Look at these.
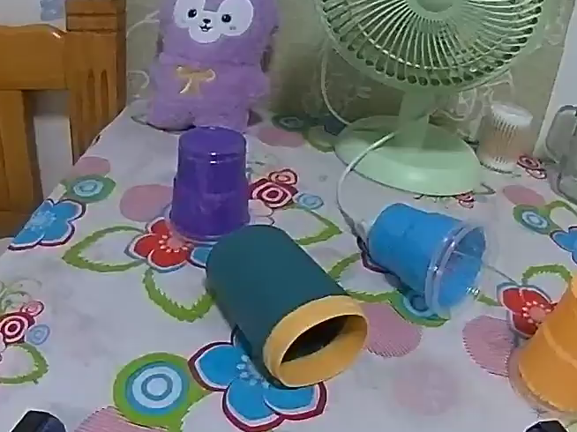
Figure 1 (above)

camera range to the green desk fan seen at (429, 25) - 42 cm
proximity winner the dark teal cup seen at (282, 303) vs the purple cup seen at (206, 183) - the dark teal cup
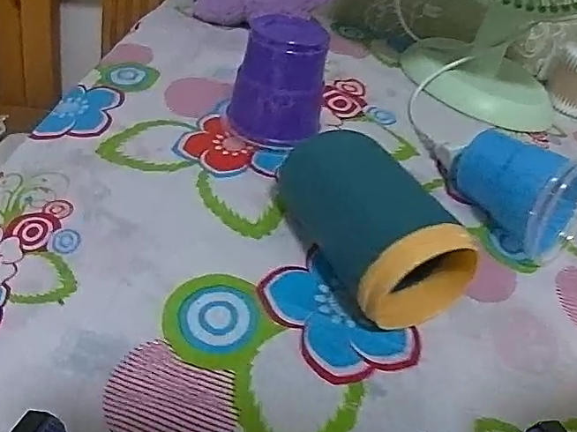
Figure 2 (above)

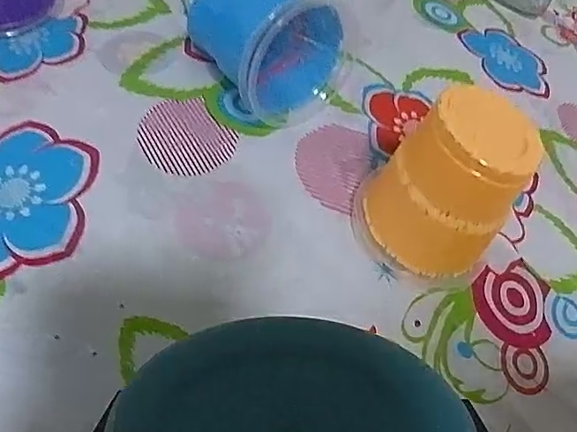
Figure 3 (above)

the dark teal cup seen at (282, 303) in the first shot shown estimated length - 12 cm
